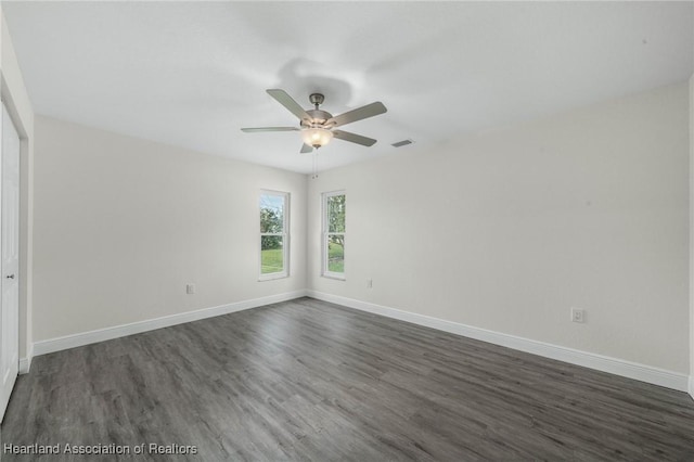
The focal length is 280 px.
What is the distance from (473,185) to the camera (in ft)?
11.5

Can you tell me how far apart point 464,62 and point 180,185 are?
379 cm

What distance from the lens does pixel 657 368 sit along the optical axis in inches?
94.0

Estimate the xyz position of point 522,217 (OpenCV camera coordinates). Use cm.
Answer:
(195, -15, 312)

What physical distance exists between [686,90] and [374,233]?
349 centimetres

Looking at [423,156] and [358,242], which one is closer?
[423,156]

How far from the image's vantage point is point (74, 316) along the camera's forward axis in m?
3.10

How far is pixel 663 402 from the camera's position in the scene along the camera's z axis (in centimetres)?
213

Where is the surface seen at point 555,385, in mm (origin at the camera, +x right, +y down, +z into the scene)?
(1770, 1310, 2379)

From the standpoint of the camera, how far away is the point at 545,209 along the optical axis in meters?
2.97

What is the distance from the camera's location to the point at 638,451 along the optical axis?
5.46 feet

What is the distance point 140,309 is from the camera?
3582 mm

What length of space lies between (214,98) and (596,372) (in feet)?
14.2

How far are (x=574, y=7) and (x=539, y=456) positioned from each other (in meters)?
2.55

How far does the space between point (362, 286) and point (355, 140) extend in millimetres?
2734

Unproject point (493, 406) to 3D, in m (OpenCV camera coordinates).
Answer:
(1.10, 1.31, 2.09)

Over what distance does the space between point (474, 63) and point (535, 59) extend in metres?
0.41

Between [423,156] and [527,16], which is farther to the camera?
[423,156]

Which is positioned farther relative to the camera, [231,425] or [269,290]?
[269,290]

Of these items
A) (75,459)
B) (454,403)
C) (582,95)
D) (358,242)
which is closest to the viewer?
(75,459)

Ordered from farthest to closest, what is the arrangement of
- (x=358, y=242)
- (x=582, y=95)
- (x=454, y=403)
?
(x=358, y=242) → (x=582, y=95) → (x=454, y=403)

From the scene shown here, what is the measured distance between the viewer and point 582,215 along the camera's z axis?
109 inches

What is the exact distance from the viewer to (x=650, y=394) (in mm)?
2246
